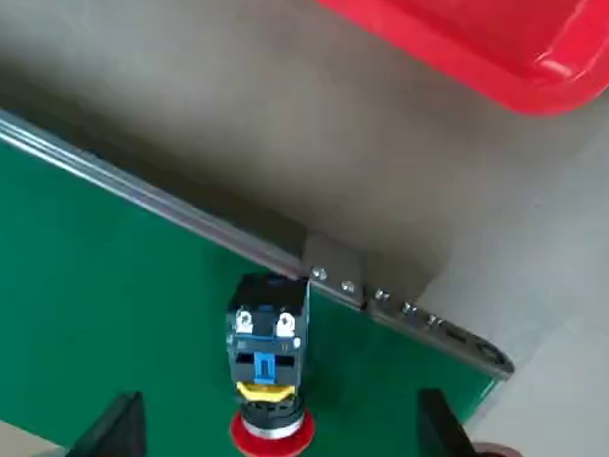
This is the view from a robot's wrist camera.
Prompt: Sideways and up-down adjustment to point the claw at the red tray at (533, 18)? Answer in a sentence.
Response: Correction is 0.117 metres to the right and 0.148 metres up.

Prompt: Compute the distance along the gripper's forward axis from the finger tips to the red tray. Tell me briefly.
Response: About 0.093 metres.

